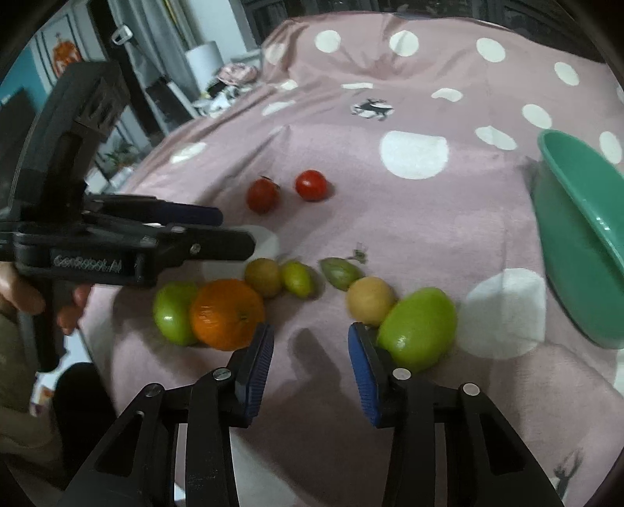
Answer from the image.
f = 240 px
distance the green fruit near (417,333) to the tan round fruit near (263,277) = 98 millimetres
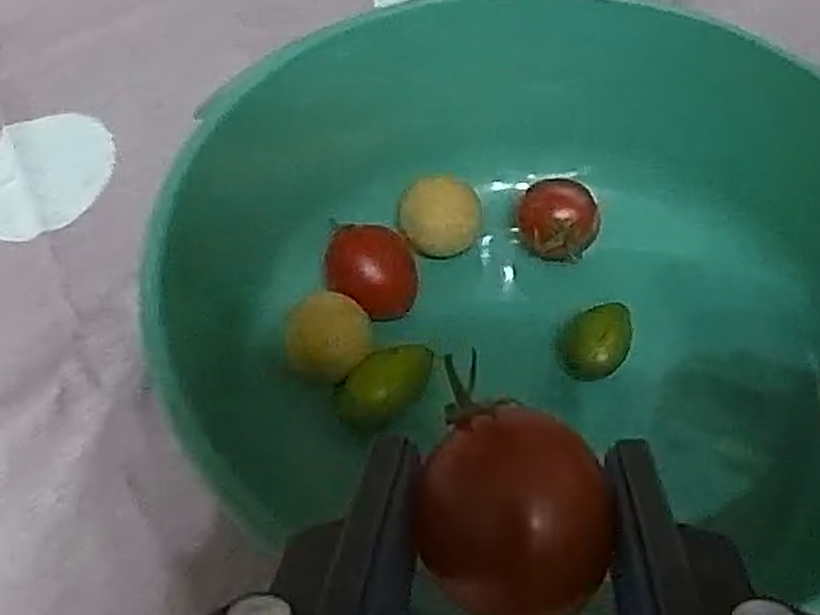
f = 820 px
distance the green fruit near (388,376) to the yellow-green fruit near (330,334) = 21 millimetres
